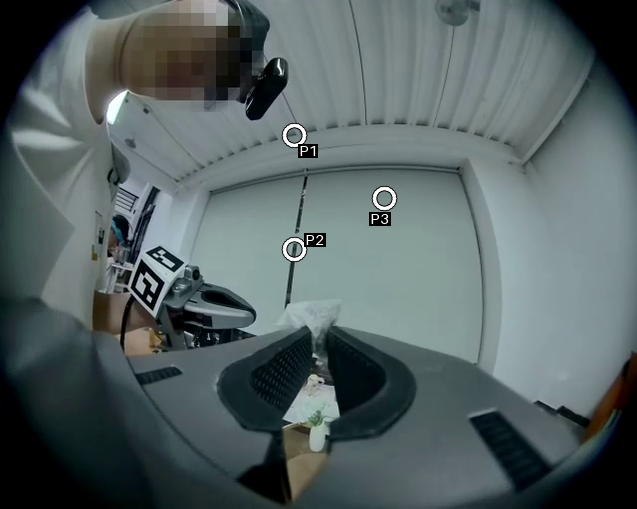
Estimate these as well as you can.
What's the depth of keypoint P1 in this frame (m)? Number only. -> 1.49
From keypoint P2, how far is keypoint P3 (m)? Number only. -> 1.00
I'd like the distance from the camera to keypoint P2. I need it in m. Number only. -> 1.43
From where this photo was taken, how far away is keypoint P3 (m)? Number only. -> 1.36
